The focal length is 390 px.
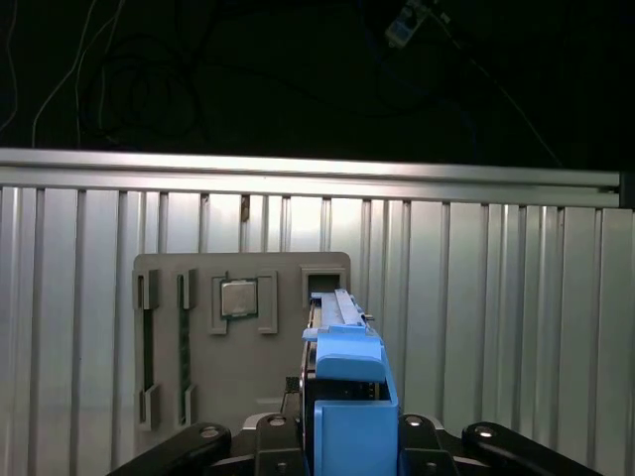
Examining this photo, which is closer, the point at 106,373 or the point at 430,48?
the point at 106,373

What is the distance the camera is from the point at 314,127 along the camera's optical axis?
49.44 inches

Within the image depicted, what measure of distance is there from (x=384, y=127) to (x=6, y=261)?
1.101 metres

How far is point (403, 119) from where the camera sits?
126.7 centimetres

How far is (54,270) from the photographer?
1.242 ft

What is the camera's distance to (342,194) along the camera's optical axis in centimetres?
39.0

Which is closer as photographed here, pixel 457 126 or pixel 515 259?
pixel 515 259

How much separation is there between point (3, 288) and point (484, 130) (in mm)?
1308

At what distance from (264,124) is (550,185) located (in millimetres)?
999

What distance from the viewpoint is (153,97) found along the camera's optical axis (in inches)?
48.77

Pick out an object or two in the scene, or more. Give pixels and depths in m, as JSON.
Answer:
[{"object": "grey holder plate", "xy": [193, 381], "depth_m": 0.374}, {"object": "ribbed metal table", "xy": [496, 328], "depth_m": 0.396}, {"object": "processor chip", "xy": [239, 296], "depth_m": 0.370}]

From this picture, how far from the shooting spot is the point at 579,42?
1288mm

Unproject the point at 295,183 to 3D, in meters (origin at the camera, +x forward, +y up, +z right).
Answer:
(0.388, 0.059, -0.022)

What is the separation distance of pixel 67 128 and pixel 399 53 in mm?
1091

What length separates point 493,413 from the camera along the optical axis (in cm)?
39.4

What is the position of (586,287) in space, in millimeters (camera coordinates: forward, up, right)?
(400, -45, 278)

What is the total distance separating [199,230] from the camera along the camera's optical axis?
385mm

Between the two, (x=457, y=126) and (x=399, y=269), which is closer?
(x=399, y=269)
